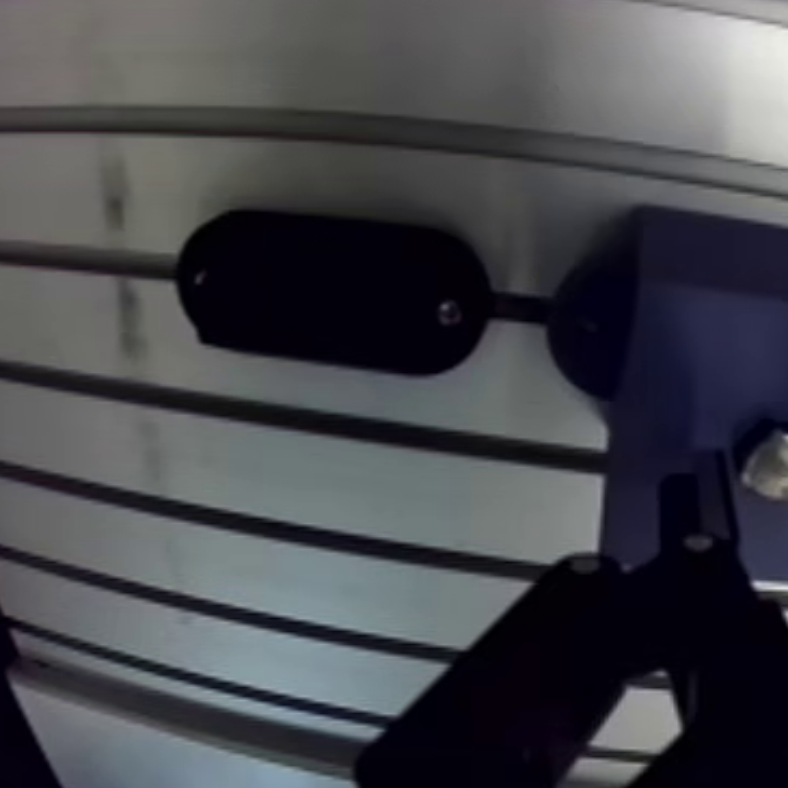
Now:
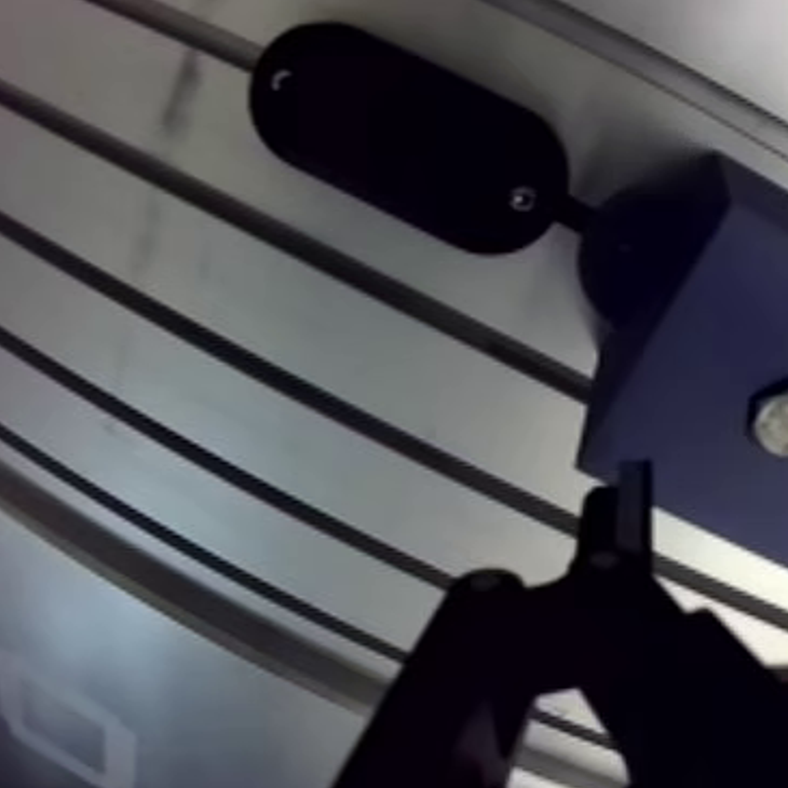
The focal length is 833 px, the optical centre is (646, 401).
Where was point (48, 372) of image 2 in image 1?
[118, 590]
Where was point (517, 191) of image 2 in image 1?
[442, 307]
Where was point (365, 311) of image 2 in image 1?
[364, 455]
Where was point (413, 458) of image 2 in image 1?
[459, 569]
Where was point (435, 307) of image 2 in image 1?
[424, 430]
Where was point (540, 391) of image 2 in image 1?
[552, 476]
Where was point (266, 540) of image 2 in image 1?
[361, 678]
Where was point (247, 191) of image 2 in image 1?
[220, 384]
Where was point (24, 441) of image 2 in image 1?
[122, 655]
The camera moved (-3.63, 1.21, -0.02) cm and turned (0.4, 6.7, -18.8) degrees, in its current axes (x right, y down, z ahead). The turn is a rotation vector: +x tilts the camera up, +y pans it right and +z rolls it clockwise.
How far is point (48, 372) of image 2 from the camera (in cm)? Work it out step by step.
Match in image 1: (118, 590)
Lens distortion: too large to triangulate
Estimated depth ≈ 27.5 cm
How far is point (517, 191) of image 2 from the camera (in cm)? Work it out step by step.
Match in image 1: (442, 307)
Lens distortion: small
Corrected for the turn = (442, 307) rotated by (-0.4, -6.7, 18.8) degrees = (380, 231)
Parallax in x = 380 − 517 = -137 px
Pixels from centre = 380 − 646 = -266 px
Depth = (focal length × move right − pixels from centre × move ahead) / parallax = (833 × (-3.63) − (-266) × (-0.02)) / (-137) = (-3023.79 − 5.32) / (-137) = -3029.11 / (-137) = 22.1 cm
